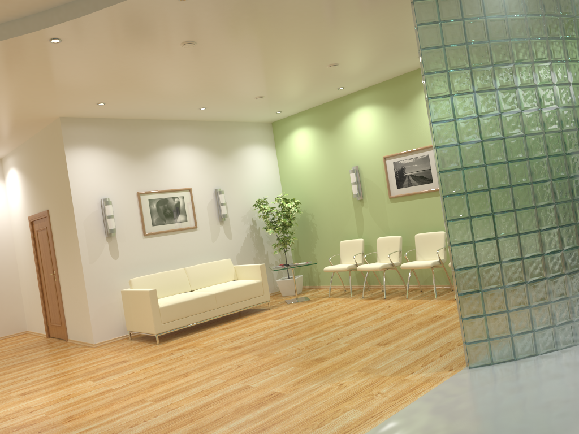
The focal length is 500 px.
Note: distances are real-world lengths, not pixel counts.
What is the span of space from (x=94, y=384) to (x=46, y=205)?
3.85 metres

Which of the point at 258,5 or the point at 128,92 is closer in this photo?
the point at 258,5

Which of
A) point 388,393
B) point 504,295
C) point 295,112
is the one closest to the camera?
point 388,393

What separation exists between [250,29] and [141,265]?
429 cm

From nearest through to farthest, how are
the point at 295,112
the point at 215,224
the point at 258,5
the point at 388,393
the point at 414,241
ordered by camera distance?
the point at 388,393
the point at 258,5
the point at 414,241
the point at 215,224
the point at 295,112

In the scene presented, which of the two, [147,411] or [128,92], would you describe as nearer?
[147,411]

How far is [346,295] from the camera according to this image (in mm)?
8337

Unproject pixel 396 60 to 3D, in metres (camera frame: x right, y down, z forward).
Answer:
(1.48, -2.17, 6.93)

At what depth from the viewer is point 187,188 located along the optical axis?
850 cm

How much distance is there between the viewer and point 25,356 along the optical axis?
7321 millimetres

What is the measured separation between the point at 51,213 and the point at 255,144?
3.80 m

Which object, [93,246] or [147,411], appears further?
[93,246]

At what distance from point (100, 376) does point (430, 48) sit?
4731mm

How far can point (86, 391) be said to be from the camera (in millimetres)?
5046

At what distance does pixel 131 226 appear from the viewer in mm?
7770

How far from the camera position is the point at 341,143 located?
28.8 feet

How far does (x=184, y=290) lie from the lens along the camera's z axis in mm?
7812

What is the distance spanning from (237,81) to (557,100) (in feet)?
13.1

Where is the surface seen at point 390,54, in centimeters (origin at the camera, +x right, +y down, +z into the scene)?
(133, -215, 662)

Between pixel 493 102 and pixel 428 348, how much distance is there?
2.30 meters

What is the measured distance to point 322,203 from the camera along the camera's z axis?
9.27 metres

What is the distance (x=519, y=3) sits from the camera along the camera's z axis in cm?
419

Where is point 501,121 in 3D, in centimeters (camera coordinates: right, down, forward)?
(173, -78, 409)
